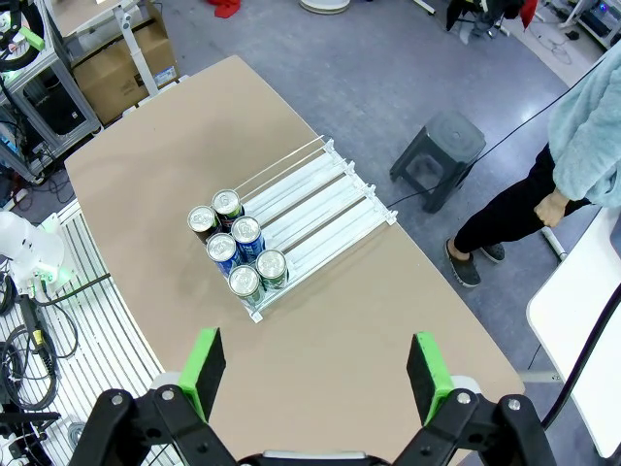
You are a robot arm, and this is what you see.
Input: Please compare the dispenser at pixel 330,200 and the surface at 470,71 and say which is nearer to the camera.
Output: The dispenser at pixel 330,200
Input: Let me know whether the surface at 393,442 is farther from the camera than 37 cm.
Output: Yes
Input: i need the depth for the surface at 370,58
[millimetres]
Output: Roughly 2093 mm
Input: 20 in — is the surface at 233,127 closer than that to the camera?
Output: No
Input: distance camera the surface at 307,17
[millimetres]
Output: Roughly 2195 mm
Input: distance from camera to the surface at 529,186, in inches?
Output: Roughly 38.4 in
